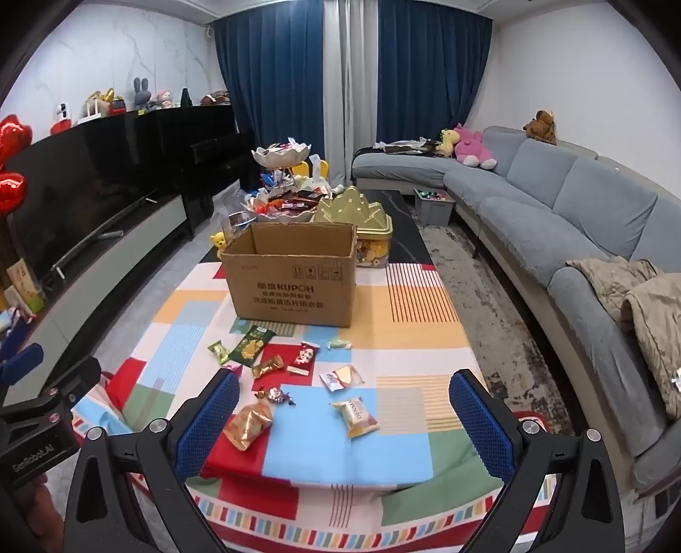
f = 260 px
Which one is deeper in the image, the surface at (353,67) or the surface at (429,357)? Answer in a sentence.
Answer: Of the surface at (429,357) and the surface at (353,67), the one with the larger depth is the surface at (353,67).
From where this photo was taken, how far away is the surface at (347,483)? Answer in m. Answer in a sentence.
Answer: From the viewpoint of this photo, the surface at (347,483) is 0.27 meters away.
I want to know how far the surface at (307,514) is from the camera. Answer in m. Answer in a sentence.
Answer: The range from the camera to the surface at (307,514) is 0.28 meters.
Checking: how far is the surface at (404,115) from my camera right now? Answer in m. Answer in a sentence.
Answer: The range from the camera to the surface at (404,115) is 2.25 meters.
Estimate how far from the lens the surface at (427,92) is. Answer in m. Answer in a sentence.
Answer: The camera is separated from the surface at (427,92) by 2.06 meters.
